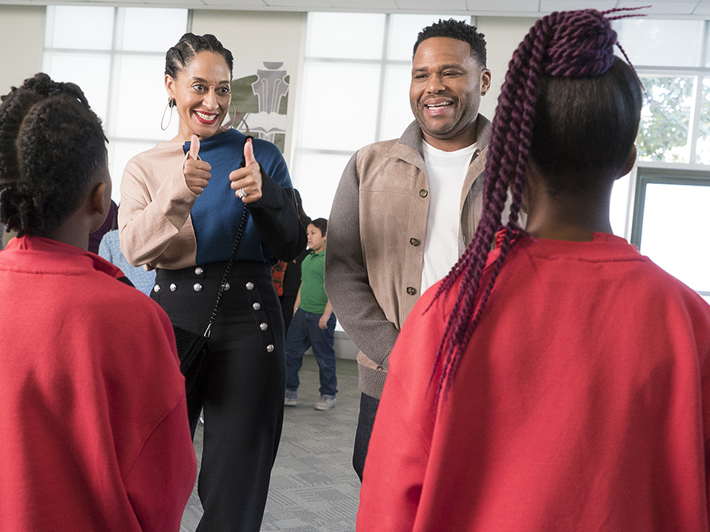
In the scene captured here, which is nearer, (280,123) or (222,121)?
(222,121)

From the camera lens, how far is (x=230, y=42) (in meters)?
7.72

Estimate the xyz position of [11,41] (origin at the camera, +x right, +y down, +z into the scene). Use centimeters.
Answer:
(-422, -276, 817)

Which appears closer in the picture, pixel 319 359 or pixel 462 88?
pixel 462 88

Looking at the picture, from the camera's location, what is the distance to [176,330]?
1603 millimetres

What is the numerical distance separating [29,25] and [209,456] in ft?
26.7

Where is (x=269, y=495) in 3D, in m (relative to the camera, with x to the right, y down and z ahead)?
(-0.41, 1.11, 3.22)

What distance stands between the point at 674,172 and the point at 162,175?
6580mm

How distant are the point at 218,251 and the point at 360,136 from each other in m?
6.05

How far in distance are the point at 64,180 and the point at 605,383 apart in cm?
80

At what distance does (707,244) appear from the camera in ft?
23.2

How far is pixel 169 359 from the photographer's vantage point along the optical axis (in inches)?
40.8

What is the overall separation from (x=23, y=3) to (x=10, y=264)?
27.8 feet

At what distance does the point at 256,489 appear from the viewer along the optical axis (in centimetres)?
167

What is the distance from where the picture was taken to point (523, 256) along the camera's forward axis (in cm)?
86

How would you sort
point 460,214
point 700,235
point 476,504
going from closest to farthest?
point 476,504
point 460,214
point 700,235

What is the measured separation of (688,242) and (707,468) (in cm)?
698

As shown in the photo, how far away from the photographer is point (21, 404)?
36.5 inches

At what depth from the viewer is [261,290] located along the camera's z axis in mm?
1736

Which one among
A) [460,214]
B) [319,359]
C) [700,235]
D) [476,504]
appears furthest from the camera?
[700,235]

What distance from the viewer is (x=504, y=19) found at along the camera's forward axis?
7.25 metres

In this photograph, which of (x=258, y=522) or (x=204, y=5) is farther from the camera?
(x=204, y=5)

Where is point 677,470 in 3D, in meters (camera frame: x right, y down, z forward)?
(0.40, 0.25, 0.84)
